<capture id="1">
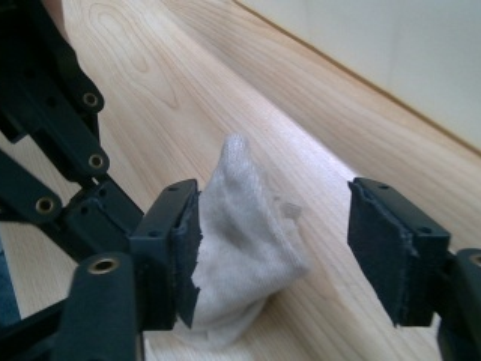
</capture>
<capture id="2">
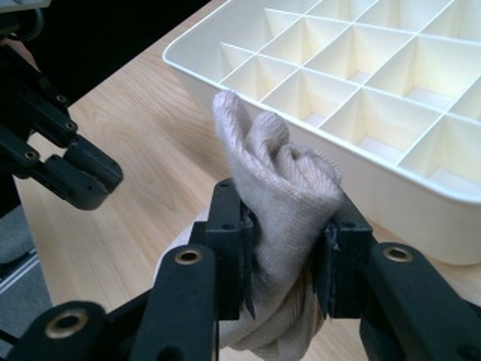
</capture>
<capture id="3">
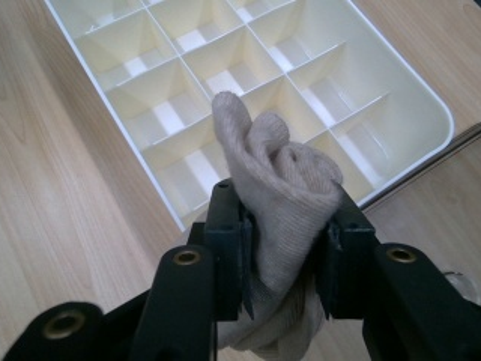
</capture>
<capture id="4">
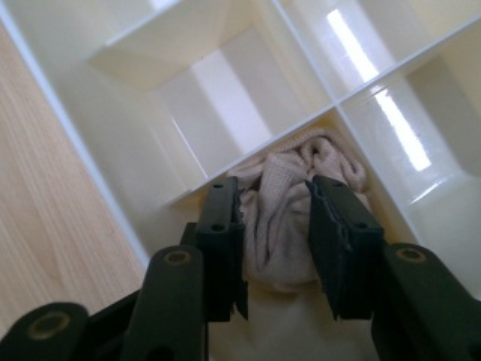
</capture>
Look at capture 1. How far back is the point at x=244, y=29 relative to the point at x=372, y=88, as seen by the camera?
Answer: Around 0.053 m deeper.
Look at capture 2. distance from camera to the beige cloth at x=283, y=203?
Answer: Around 0.079 m.
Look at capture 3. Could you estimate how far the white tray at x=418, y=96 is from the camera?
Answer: Close to 0.237 m.
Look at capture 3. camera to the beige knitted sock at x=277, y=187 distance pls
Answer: I'd say 0.078 m.
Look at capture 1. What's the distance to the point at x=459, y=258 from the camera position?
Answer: It's roughly 0.064 m from the lens.
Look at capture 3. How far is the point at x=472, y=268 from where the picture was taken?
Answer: Its depth is about 0.267 m.
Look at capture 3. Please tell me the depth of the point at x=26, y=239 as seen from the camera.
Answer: About 0.264 m from the camera.
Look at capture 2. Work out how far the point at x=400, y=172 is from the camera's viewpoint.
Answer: 0.137 m from the camera.
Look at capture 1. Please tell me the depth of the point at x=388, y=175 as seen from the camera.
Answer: Approximately 0.150 m.
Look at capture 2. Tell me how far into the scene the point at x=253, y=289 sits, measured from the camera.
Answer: The camera is 0.088 m from the point at x=253, y=289.
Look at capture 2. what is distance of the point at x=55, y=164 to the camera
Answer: Roughly 0.196 m from the viewpoint.
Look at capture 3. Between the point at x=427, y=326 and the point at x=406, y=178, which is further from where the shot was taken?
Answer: The point at x=406, y=178 sits farther back.
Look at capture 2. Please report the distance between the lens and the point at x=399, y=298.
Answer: About 0.055 m.
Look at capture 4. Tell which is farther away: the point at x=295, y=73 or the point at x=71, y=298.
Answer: the point at x=71, y=298
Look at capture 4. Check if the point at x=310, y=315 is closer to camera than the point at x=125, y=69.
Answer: no
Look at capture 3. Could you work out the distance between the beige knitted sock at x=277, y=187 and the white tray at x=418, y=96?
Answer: I'd say 0.210 m.
